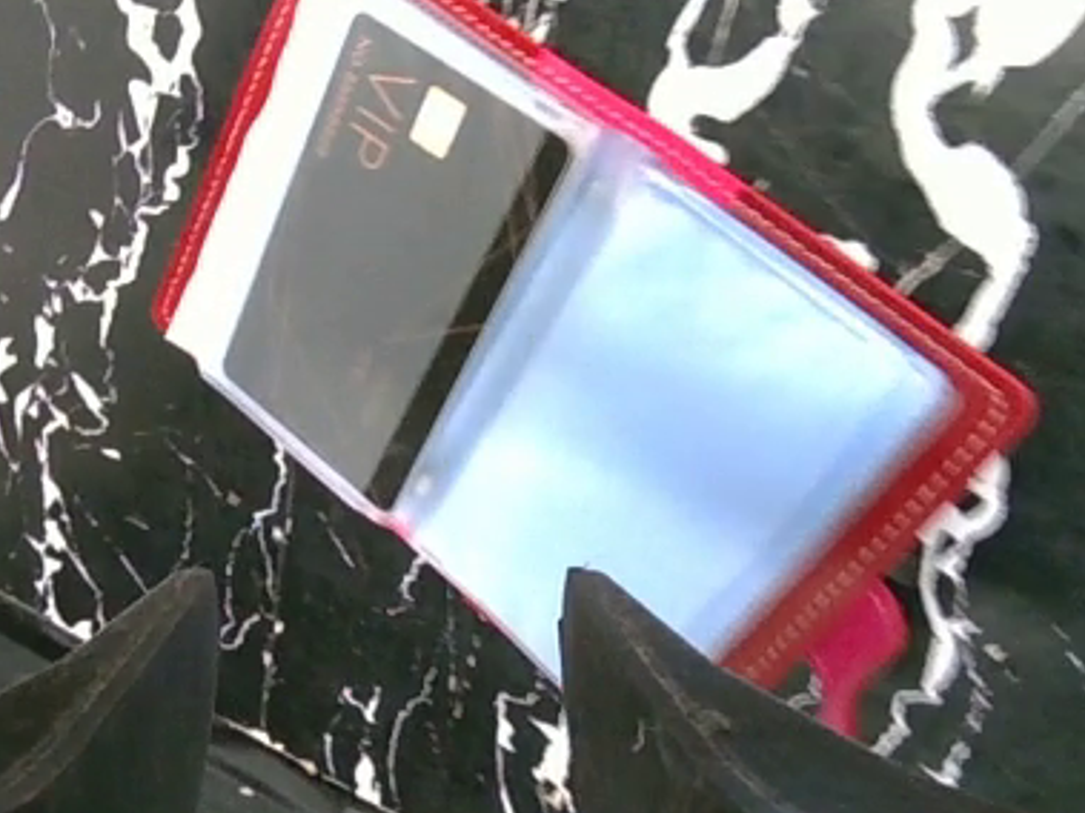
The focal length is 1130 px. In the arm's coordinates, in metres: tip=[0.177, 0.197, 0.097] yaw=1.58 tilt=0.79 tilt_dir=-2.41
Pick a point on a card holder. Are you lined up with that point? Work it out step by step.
Card holder: at (533, 336)
Going straight down, the gripper lands at: (609, 458)
Error right in the picture ≈ -0.016 m
Error up in the picture ≈ 0.021 m
Picture right, in the arm's axes = (cos(yaw), sin(yaw)) = (cos(1.58), sin(1.58)) = (-0.009, 1.000)
Picture up, in the arm's axes = (-sin(yaw), cos(yaw)) = (-1.000, -0.009)
Move = error right × picture right + error up × picture up = -0.016 × (-0.009, 1.000) + 0.021 × (-1.000, -0.009) = (-0.021, -0.016) m
Goal = tip + move = (0.177, 0.197) + (-0.021, -0.016) = (0.156, 0.181) m
Length of the move = √((-0.021)² + (-0.016)²) = 0.026 m
Lined up (within 0.02 m)? 0.026 ≥ 0.02, so no
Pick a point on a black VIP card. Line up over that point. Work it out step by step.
Black VIP card: at (427, 178)
Going straight down, the gripper lands at: (609, 458)
Error right in the picture ≈ -0.039 m
Error up in the picture ≈ 0.048 m
Picture right, in the arm's axes = (cos(yaw), sin(yaw)) = (cos(1.58), sin(1.58)) = (-0.009, 1.000)
Picture up, in the arm's axes = (-sin(yaw), cos(yaw)) = (-1.000, -0.009)
Move = error right × picture right + error up × picture up = -0.039 × (-0.009, 1.000) + 0.048 × (-1.000, -0.009) = (-0.048, -0.039) m
Goal = tip + move = (0.177, 0.197) + (-0.048, -0.039) = (0.129, 0.158) m
Length of the move = √((-0.048)² + (-0.039)²) = 0.062 m
Lined up to begin with (within 0.02 m)? 0.062 ≥ 0.02, so no
